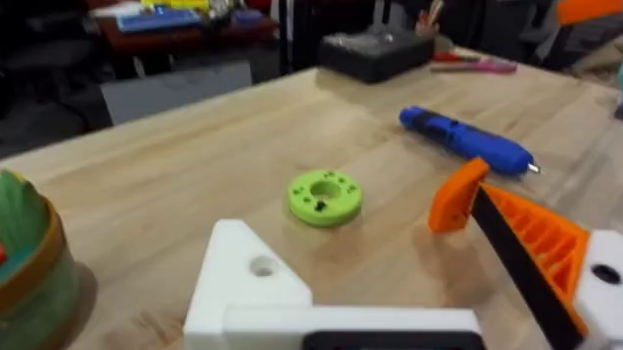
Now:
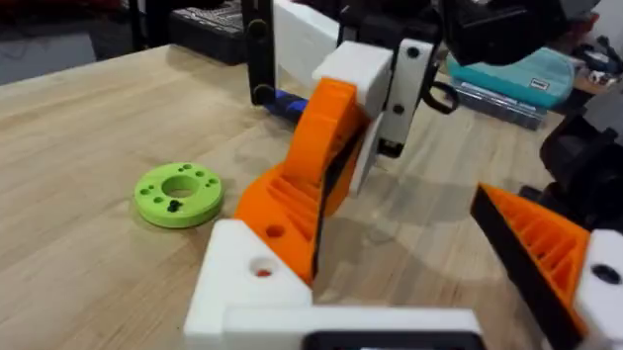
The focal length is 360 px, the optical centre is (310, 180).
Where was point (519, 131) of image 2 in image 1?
out of view
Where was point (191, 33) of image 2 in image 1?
[338, 57]
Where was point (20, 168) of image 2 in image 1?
[206, 167]
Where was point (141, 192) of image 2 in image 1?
[293, 192]
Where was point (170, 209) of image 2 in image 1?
[316, 208]
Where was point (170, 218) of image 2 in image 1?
[316, 217]
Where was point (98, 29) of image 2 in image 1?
[255, 56]
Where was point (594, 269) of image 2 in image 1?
on the gripper
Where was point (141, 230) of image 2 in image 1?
[292, 224]
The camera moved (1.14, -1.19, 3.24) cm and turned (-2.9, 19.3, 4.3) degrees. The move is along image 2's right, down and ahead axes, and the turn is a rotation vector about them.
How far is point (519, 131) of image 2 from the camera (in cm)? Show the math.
Match in image 1: out of view, so can't triangulate
Estimated depth: about 69.3 cm
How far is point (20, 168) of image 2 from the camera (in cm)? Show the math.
Match in image 1: (206, 167)
Lens distortion: small
Corrected for the turn = (206, 167) rotated by (2.9, -19.3, -4.3) degrees = (52, 159)
Parallax in x = 52 - 20 = 32 px
Pixels from centre = 52 - 310 = -258 px
Depth = (focal length * move right - pixels from centre * move ahead) / parallax = (360 * 1.14 - (-258) * 3.24) / 32 = (410.4 - (-835.92)) / 32 = 1246.32 / 32 = 38.9 cm
